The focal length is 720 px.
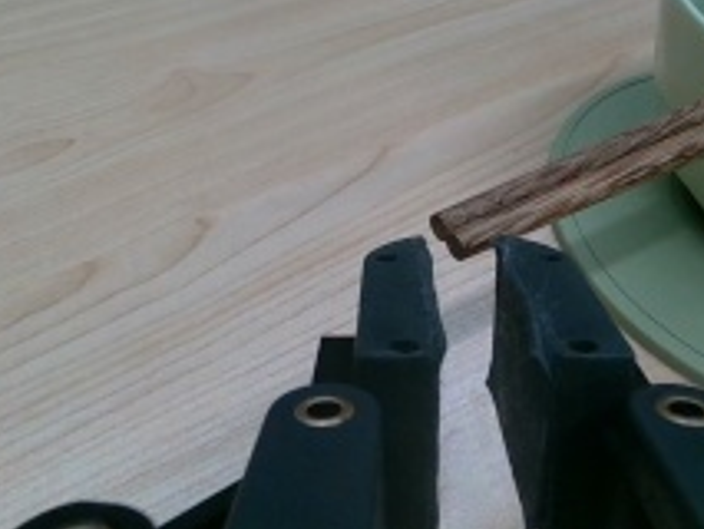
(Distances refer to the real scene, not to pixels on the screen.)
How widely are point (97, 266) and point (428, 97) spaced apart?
12.8cm

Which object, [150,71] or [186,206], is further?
[150,71]

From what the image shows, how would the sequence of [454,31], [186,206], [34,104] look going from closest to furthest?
[186,206], [34,104], [454,31]

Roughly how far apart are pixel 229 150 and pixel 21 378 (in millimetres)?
97

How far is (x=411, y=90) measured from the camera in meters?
0.26

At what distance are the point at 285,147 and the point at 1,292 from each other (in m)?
0.10

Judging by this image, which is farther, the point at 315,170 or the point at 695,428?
the point at 315,170

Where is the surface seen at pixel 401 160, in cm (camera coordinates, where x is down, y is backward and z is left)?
(-3.4, -23.5, -1.7)

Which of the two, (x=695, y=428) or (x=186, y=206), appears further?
(x=186, y=206)

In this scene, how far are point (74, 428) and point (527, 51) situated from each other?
0.21m

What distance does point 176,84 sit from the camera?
0.26 m

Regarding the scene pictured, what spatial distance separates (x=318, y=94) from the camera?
259mm

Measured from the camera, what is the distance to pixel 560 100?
258 millimetres

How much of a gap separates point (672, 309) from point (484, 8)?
0.17 m

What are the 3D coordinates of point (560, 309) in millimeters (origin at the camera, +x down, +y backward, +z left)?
(5, -83, -24)

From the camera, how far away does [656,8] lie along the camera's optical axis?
30.5cm

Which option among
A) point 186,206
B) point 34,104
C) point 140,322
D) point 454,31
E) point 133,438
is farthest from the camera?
point 454,31

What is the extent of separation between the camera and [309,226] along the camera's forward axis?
0.21 metres

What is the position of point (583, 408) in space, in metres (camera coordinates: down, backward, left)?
(0.015, -0.074, -0.024)

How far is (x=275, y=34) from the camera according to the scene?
0.939 feet

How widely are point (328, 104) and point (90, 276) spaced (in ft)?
0.34

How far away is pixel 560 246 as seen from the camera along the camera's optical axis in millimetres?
208

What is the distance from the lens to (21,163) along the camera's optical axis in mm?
233
